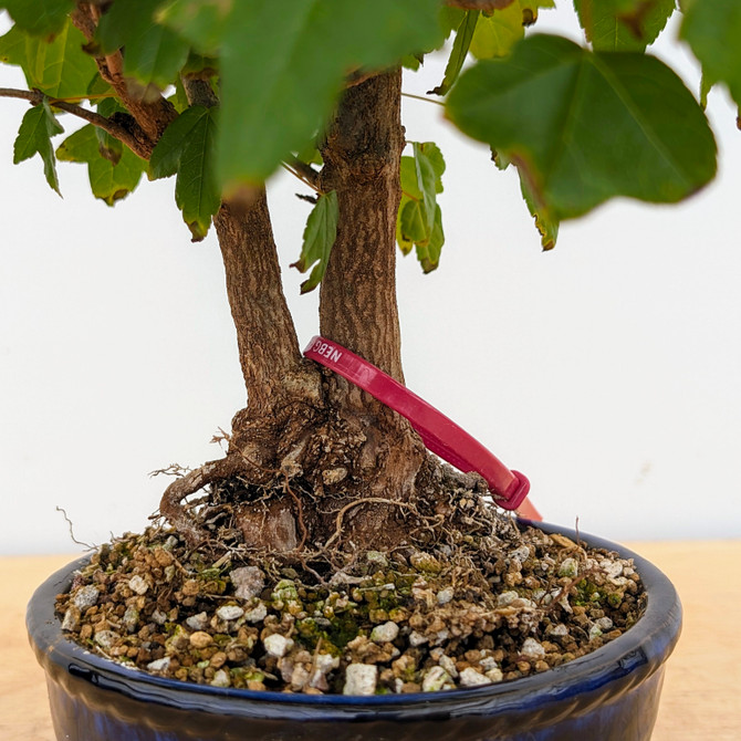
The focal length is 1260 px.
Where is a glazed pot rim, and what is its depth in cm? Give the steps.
Pixel: (478, 699)
Edges: (44, 668), (668, 655)
Apparent span = √((668 - 44)² + (668 - 655)²) = 624 px
True span ≈ 15.1 cm
Depth = focal length · true span / apparent span = 1260 · 15.1 / 624 = 30.5 cm
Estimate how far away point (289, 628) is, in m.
0.33
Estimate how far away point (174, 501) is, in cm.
36.9
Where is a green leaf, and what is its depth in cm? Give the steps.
Pixel: (586, 124)
Edges: (451, 91), (715, 159)
Apparent span = √((715 - 451)² + (159 - 91)²) = 273 px
True span ≈ 5.0 cm
Depth = focal length · true span / apparent span = 1260 · 5.0 / 273 = 23.1 cm
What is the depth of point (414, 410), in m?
0.37
